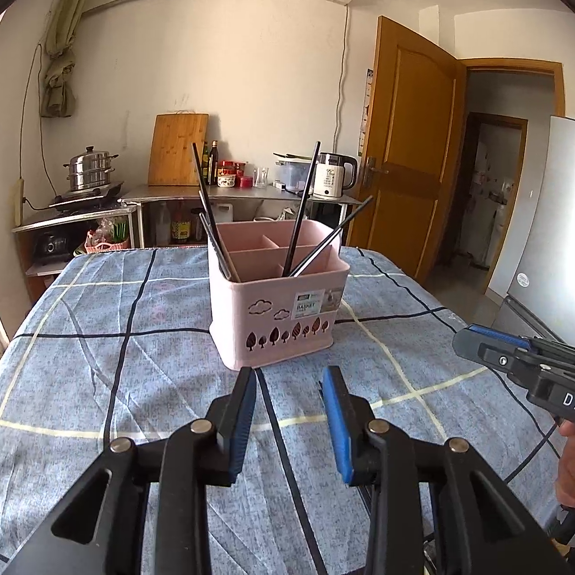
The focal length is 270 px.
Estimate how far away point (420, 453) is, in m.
0.07
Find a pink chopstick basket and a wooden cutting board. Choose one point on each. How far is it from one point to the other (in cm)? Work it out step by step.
Pink chopstick basket: pixel (268, 318), depth ≈ 28.2 cm
Wooden cutting board: pixel (175, 130), depth ≈ 120.2 cm
Difference across the image ≈ 115.8 cm
Depth difference = 120.2 − 28.2 = 92.0 cm
Distance = √(difference across the image² + depth difference²) = √(115.8² + 92.0²) = 147.9 cm
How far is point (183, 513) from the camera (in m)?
0.04
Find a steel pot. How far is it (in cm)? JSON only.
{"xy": [89, 170], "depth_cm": 92.5}
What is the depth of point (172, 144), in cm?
123.4
